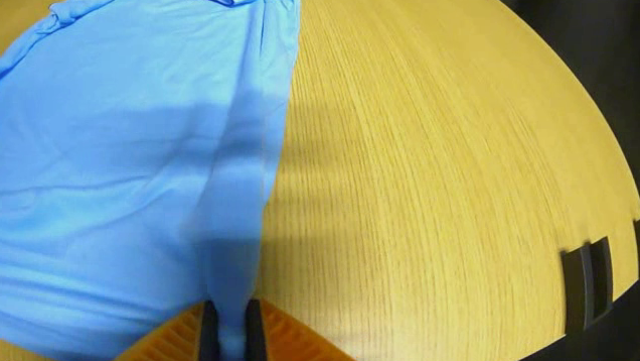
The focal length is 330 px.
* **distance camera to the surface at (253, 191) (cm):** 17
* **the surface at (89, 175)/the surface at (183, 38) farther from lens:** surface at (183, 38)
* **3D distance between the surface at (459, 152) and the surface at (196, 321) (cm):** 20
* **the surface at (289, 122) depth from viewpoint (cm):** 21
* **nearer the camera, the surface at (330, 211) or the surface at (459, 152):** surface at (330, 211)
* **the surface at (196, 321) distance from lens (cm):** 12
